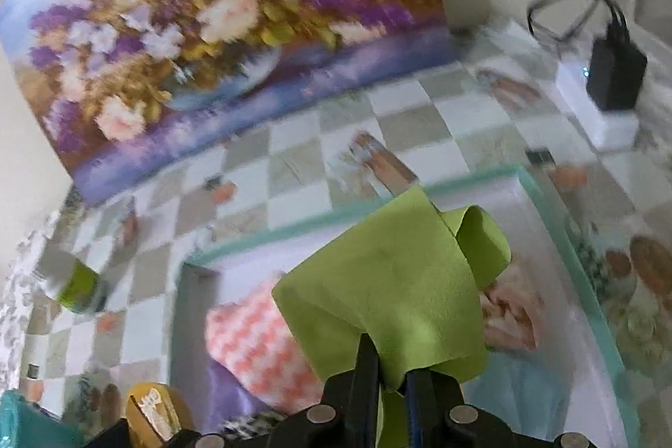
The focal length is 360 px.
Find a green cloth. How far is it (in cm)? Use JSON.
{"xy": [398, 294], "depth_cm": 12.1}
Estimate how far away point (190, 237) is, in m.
0.34
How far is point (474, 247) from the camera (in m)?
0.14
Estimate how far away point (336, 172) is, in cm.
33.3
